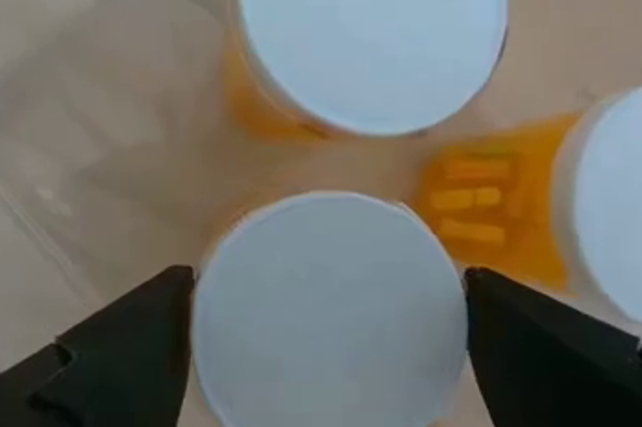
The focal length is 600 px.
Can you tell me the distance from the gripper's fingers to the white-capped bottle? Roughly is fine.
13 mm
